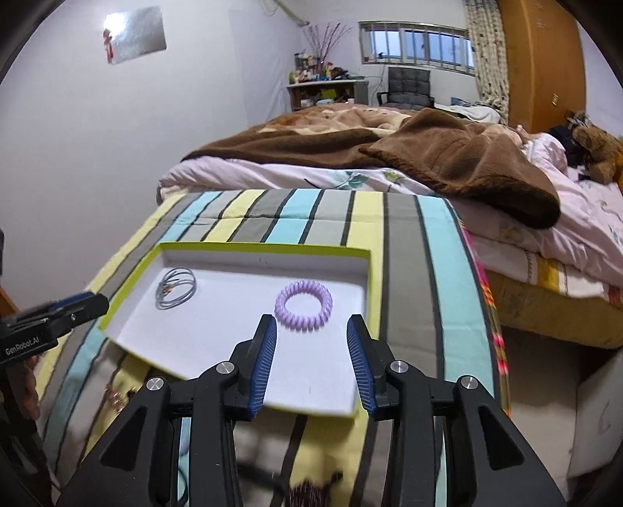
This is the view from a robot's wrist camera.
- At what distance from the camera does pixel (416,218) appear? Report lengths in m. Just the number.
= 0.310
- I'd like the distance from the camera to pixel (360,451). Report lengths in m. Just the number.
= 0.125
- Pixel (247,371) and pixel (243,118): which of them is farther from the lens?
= pixel (243,118)
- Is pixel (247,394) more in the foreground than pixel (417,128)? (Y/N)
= Y.
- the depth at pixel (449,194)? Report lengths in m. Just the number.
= 0.411
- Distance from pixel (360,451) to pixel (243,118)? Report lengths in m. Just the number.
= 2.084
